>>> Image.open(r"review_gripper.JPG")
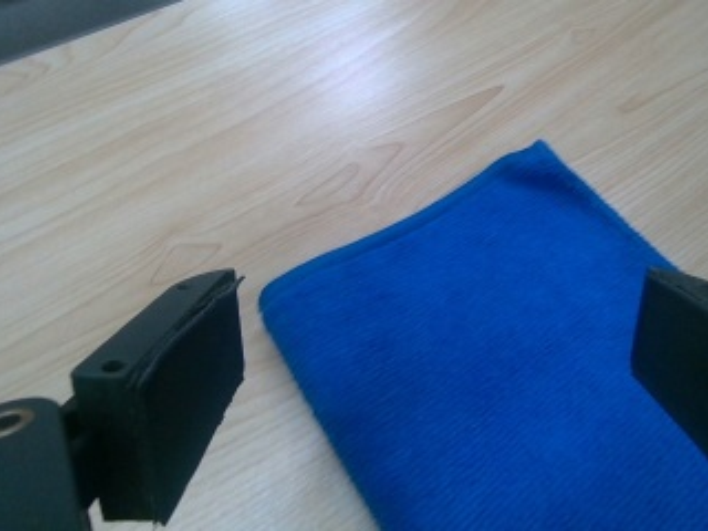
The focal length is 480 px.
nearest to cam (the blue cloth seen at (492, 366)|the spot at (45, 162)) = The blue cloth seen at (492, 366).
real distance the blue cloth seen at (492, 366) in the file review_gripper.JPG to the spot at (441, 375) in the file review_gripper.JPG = 1.9 cm.
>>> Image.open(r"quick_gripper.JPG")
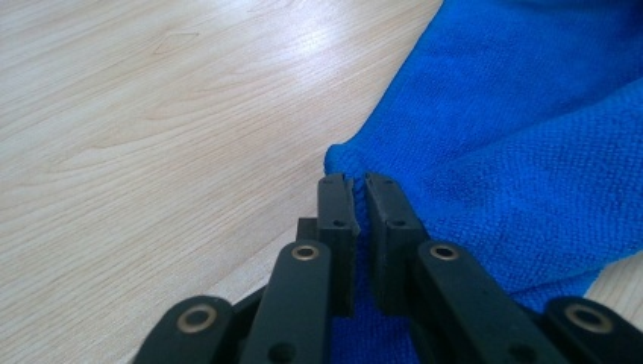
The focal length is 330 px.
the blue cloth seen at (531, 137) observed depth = 12.8 cm.
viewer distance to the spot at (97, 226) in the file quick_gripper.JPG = 14.6 cm.
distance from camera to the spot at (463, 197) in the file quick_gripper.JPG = 11.6 cm.
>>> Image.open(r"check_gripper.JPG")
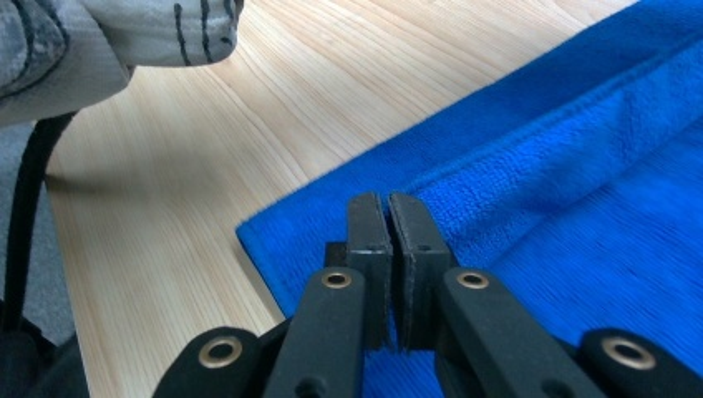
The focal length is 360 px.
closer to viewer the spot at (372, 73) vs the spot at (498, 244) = The spot at (498, 244).
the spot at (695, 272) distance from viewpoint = 13.0 cm.
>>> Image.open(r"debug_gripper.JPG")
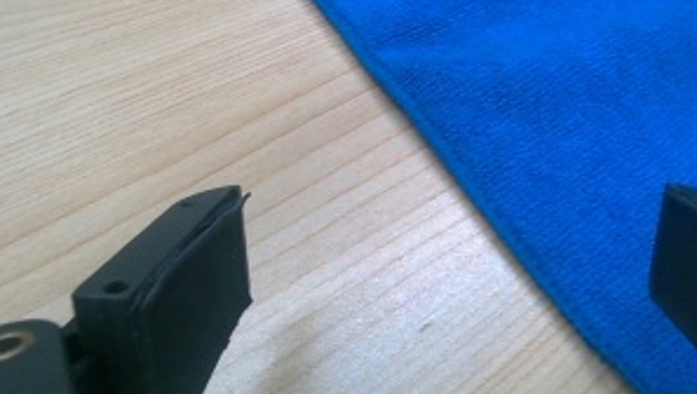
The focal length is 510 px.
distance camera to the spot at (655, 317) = 12.4 cm.
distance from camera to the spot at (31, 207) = 15.2 cm.
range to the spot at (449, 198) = 14.6 cm.
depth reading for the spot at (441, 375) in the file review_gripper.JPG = 17.0 cm.
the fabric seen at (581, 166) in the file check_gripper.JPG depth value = 16.3 cm.
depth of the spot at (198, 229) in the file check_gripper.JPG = 17.1 cm.
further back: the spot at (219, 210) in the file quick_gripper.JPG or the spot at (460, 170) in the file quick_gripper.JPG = The spot at (219, 210) in the file quick_gripper.JPG.
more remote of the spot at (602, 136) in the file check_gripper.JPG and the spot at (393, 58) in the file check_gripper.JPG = The spot at (393, 58) in the file check_gripper.JPG.
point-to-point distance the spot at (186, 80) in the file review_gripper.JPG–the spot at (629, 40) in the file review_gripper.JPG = 25.9 cm.
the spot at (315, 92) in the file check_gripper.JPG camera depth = 22.9 cm.
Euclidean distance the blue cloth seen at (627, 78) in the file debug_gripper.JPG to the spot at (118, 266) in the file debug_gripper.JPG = 16.0 cm.
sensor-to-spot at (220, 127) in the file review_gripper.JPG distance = 24.8 cm.
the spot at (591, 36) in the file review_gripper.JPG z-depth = 27.9 cm.
